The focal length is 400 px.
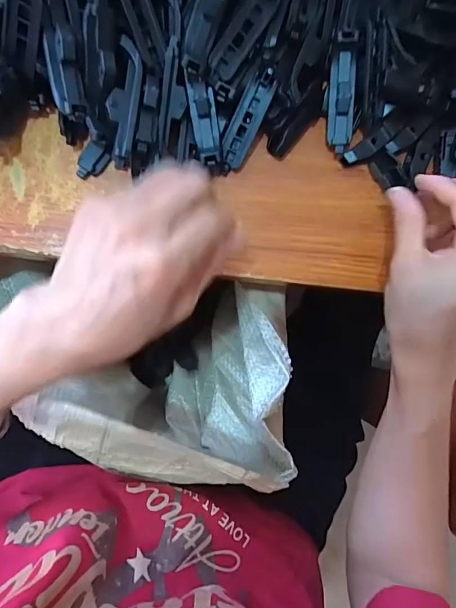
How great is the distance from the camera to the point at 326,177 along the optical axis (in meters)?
0.305

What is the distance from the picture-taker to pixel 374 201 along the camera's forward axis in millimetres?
305

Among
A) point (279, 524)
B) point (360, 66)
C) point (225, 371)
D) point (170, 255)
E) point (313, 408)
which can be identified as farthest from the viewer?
point (313, 408)

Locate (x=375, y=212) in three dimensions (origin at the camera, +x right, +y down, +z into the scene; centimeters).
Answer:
(11.2, -6.9, 30.4)

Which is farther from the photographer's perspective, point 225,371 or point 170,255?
point 225,371

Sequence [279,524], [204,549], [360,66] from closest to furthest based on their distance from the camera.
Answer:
[360,66]
[204,549]
[279,524]

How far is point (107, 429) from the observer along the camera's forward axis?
0.289m

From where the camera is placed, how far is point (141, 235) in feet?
0.591

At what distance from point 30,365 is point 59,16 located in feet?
0.653

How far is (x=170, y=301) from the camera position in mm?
196

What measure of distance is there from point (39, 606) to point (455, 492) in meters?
0.317

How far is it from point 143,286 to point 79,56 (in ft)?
0.513

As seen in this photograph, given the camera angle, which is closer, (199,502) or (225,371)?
(199,502)

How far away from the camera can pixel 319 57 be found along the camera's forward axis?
0.281m

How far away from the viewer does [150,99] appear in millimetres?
250

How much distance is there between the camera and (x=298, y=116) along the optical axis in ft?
0.936

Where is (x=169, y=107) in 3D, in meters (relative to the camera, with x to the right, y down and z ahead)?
(-0.039, -0.129, 0.263)

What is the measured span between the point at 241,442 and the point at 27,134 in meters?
0.310

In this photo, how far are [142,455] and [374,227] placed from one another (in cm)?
24.7

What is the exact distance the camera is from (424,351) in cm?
25.2

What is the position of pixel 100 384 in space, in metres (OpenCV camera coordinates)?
(-0.117, 0.074, 0.370)

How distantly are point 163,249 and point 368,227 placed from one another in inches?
7.37

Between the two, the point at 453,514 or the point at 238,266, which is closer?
the point at 238,266
